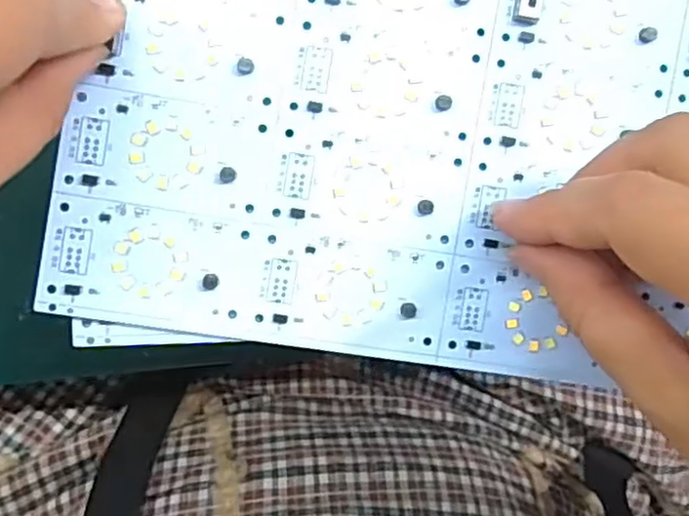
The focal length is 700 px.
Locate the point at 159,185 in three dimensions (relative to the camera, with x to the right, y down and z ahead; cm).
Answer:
(-5.4, -2.2, 20.4)

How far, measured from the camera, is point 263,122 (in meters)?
0.204

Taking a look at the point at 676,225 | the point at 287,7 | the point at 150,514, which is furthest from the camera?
the point at 150,514

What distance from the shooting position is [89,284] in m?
0.206

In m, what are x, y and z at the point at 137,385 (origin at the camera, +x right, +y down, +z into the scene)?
(-0.106, 0.064, 0.366)

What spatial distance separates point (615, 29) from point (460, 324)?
0.103m

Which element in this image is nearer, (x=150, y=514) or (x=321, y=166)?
(x=321, y=166)

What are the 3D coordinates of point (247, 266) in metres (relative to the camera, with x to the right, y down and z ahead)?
(-0.029, 0.002, 0.209)

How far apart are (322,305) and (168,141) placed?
0.219 ft

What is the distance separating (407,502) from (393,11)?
206 mm

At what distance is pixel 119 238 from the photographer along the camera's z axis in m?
0.205

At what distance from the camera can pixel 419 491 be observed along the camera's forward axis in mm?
311

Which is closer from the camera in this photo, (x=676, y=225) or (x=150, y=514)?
(x=676, y=225)

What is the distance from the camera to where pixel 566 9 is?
0.207 metres

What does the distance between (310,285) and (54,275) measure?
2.92 inches

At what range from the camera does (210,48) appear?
0.200 metres

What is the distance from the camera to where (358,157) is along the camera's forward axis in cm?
20.8

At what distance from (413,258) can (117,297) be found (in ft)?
0.291

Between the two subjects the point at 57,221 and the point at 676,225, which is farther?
the point at 57,221

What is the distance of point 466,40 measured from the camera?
8.12 inches

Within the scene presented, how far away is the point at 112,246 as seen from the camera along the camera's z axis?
0.205m

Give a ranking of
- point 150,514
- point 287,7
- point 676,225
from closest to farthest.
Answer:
point 676,225, point 287,7, point 150,514

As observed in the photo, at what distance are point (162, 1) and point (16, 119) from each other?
0.058 meters
